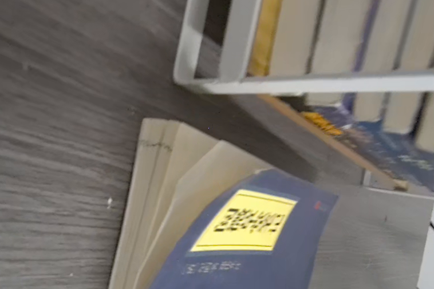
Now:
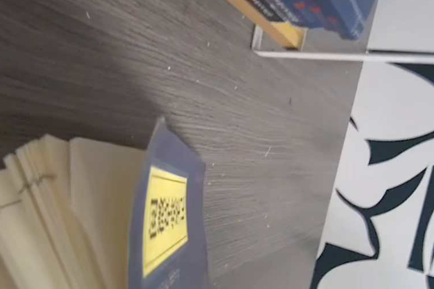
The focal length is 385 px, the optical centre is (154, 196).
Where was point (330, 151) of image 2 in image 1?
[413, 255]
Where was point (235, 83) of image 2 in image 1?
[350, 212]
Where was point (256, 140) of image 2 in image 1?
[361, 254]
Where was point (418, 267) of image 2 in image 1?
out of view
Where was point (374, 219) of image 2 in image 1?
out of view
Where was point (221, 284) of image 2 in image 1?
out of view
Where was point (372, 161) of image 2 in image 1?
out of view
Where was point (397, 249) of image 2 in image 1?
out of view
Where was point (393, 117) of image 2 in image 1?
out of view
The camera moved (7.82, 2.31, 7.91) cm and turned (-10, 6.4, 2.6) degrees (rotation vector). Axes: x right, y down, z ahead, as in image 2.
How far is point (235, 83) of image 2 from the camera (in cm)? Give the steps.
Match in image 1: (350, 212)
Lens distortion: small, but non-square pixels can throw off triangulation
Depth by eye ≈ 29.3 cm
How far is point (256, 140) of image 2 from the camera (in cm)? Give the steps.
Match in image 1: (361, 254)
Lens distortion: small
With the camera's turn undone = (361, 254) rotated by (10, -6.4, -2.6) degrees = (308, 177)
Shift in x = 308 − 256 = 52 px
Pixels from centre = 308 − 154 = 154 px
Depth = (focal length × move right − pixels from centre × move ahead) ÷ shift = (385 × 7.82 − 154 × 7.91) ÷ 52 = (3010.7 − 1218.14) ÷ 52 = 1792.56 ÷ 52 = 34.5 cm
